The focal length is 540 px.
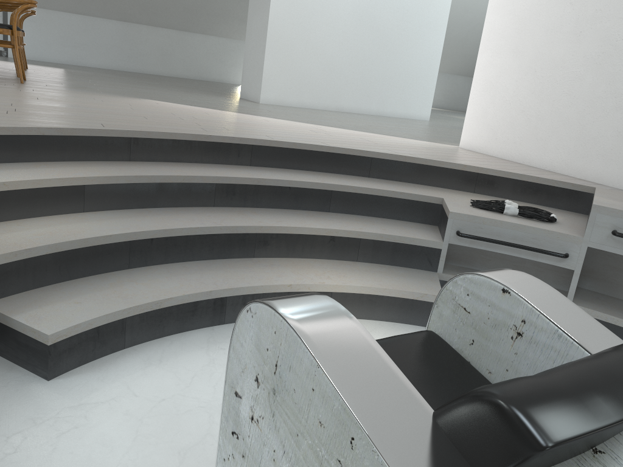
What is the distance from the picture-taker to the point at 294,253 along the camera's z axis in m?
2.84

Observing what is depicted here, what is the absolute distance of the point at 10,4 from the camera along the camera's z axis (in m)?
5.22

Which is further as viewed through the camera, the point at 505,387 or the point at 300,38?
the point at 300,38

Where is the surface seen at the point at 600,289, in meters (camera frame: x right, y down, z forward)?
(1.59, 0.39, 2.96)

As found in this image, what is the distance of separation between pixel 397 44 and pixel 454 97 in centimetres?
772

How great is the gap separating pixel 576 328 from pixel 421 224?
6.36ft

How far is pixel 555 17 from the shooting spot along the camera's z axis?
12.1ft

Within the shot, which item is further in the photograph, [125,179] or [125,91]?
[125,91]

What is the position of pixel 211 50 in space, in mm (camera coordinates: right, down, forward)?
(-2067, -3455, 11139)

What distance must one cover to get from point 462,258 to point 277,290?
1.19m

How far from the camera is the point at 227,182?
296 cm

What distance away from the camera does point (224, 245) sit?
268 cm

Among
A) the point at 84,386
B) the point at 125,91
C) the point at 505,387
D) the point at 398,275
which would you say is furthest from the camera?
the point at 125,91

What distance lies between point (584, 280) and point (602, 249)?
42 centimetres

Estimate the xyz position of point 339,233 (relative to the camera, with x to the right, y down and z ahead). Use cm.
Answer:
(15, 8, 287)

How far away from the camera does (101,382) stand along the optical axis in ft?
6.12

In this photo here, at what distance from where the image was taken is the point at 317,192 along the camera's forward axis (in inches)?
124

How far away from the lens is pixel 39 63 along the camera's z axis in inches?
349

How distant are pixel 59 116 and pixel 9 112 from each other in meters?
0.25

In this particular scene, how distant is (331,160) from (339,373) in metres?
2.60

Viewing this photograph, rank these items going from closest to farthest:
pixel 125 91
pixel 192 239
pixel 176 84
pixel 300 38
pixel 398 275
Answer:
pixel 192 239, pixel 398 275, pixel 125 91, pixel 300 38, pixel 176 84

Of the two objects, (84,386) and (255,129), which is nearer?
(84,386)

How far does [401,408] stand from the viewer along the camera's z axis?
91 cm
